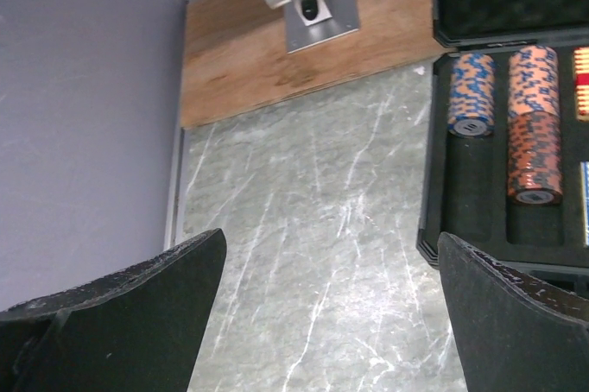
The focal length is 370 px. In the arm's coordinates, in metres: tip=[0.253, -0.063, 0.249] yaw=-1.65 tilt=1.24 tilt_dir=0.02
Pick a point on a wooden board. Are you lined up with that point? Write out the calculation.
Wooden board: pixel (243, 74)
Where the gripper would land, going straight down: (411, 291)
Offset right in the image ≈ -0.210 m
Offset up in the image ≈ 0.288 m
Image right, in the arm's axes = (cos(yaw), sin(yaw)) = (cos(-1.65), sin(-1.65)) = (-0.079, -0.997)
Image up, in the arm's axes = (-sin(yaw), cos(yaw)) = (0.997, -0.079)
Move = offset right × image right + offset up × image up = -0.210 × (-0.079, -0.997) + 0.288 × (0.997, -0.079) = (0.304, 0.187) m
Target = tip + move = (0.253, -0.063) + (0.304, 0.187) = (0.557, 0.124) m
Distance to move = √(0.304² + 0.187²) = 0.357 m
Lined up (within 0.02 m)? 0.357 ≥ 0.02, so no
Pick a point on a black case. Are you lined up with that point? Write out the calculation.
Black case: pixel (495, 20)
Where the gripper would land, going straight down: (411, 291)
Offset right in the image ≈ 0.103 m
Offset up in the image ≈ 0.246 m
Image right, in the arm's axes = (cos(yaw), sin(yaw)) = (cos(-1.65), sin(-1.65)) = (-0.079, -0.997)
Image up, in the arm's axes = (-sin(yaw), cos(yaw)) = (0.997, -0.079)
Move = offset right × image right + offset up × image up = 0.103 × (-0.079, -0.997) + 0.246 × (0.997, -0.079) = (0.237, -0.122) m
Target = tip + move = (0.253, -0.063) + (0.237, -0.122) = (0.490, -0.185) m
Distance to move = √(0.237² + (-0.122)²) = 0.267 m
Lined up (within 0.02 m)? 0.267 ≥ 0.02, so no
